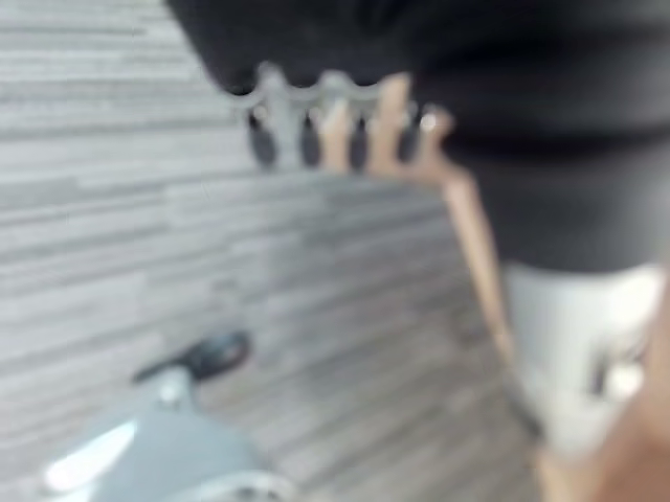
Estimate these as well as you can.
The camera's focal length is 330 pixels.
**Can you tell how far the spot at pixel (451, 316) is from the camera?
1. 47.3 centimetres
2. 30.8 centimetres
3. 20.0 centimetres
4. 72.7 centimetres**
4.

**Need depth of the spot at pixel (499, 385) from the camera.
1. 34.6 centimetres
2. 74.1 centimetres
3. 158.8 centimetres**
2.

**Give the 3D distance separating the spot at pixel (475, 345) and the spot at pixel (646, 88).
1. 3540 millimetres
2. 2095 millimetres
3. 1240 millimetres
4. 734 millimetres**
4.

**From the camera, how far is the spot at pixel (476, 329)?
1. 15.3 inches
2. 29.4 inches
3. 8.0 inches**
2.

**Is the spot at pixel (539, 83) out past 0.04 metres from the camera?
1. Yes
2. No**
1.

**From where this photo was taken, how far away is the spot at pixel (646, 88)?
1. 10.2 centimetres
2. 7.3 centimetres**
2.

